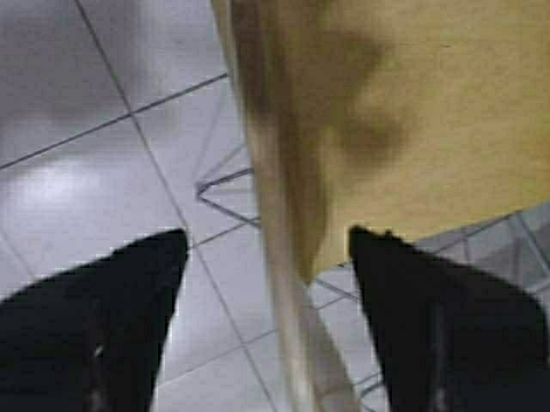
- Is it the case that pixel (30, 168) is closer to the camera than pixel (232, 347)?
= yes
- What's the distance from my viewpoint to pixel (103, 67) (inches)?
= 34.2
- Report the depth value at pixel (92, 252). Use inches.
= 39.7
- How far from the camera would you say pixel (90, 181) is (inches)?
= 37.3
